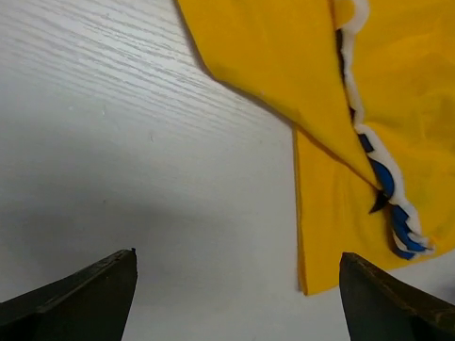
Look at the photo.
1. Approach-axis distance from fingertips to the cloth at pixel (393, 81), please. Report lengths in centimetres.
18
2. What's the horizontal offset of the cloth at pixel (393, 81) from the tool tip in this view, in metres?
right by 0.11
